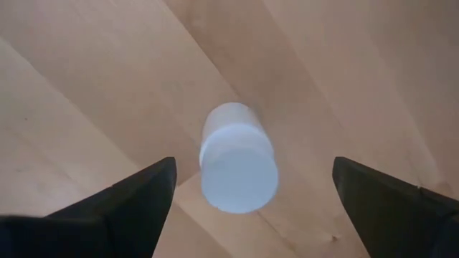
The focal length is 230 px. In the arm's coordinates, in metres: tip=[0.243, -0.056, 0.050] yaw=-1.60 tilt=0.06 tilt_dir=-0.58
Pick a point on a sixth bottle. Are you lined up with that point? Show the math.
Sixth bottle: pixel (238, 159)
Spot straight below the gripper: (251, 167)
Offset right in the picture ≈ -0.007 m
Offset up in the picture ≈ 0.012 m
Picture right, in the arm's axes = (cos(yaw), sin(yaw)) = (cos(-1.60), sin(-1.60)) = (-0.029, -1.000)
Picture up, in the arm's axes = (-sin(yaw), cos(yaw)) = (1.000, -0.029)
Move = offset right × picture right + offset up × picture up = -0.007 × (-0.029, -1.000) + 0.012 × (1.000, -0.029) = (0.012, 0.007) m
Target = tip + move = (0.243, -0.056) + (0.012, 0.007) = (0.255, -0.049) m
Length of the move = √(0.012² + 0.007²) = 0.014 m
Lined up (within 0.02 m)? 0.014 < 0.02, so yes
